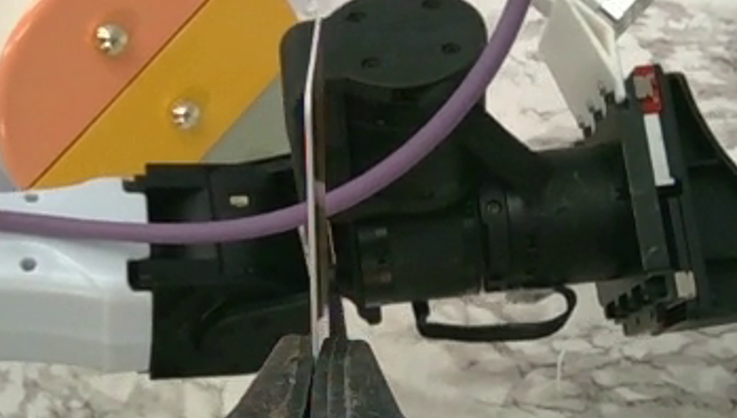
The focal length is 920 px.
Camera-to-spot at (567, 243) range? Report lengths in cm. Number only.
34.8
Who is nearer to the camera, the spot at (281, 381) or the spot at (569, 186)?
spot at (281, 381)
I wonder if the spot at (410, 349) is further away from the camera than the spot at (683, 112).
Yes
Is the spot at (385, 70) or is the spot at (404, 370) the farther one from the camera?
spot at (404, 370)
